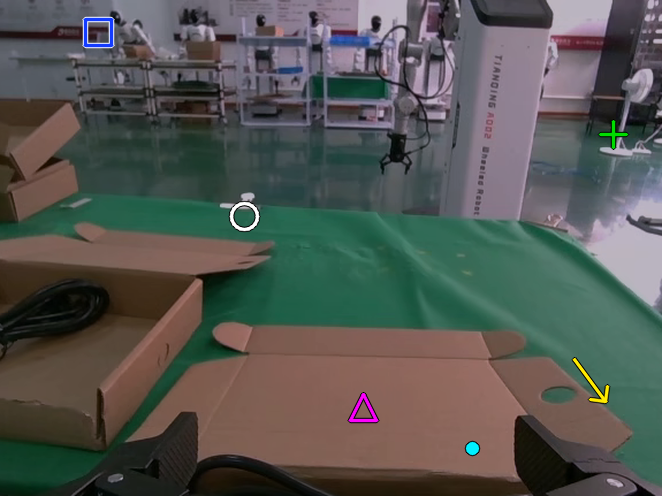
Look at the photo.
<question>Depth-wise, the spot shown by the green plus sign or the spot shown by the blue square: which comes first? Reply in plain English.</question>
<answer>I'd say the spot shown by the green plus sign.</answer>
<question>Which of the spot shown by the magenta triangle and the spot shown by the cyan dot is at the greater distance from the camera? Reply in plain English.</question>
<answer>The spot shown by the magenta triangle is deeper.</answer>
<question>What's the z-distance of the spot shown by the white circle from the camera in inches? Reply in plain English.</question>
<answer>Maybe 30.1 in.</answer>
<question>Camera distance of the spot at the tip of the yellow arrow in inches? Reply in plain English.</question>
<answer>It's 14.2 in away.</answer>
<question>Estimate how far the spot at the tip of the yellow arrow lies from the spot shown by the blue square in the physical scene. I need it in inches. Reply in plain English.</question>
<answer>Around 282.3 in.</answer>
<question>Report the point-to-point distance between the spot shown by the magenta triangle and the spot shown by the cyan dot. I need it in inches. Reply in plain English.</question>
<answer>I get 3.3 in.</answer>
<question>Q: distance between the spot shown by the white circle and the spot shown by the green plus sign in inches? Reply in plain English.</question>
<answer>204.3 in or so.</answer>
